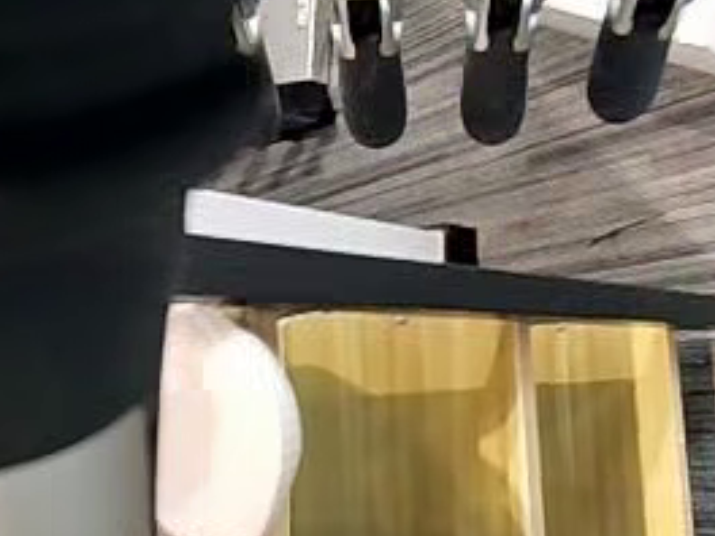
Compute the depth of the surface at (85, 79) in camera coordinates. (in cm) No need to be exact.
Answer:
approx. 5 cm
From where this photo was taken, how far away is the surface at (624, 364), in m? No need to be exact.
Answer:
approx. 0.59 m
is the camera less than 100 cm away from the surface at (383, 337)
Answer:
yes
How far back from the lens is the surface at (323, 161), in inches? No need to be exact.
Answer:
approx. 39 in
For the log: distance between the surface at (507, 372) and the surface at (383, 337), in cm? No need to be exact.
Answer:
approx. 9 cm
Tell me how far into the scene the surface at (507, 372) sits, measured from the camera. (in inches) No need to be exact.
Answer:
approx. 18 in
